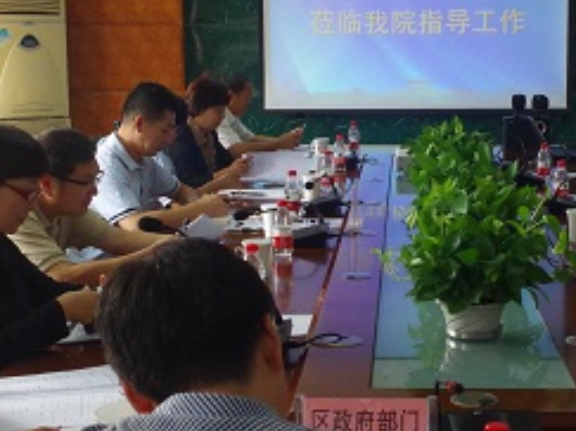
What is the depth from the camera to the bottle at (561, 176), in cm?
468.7
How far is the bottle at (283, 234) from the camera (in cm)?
343.3
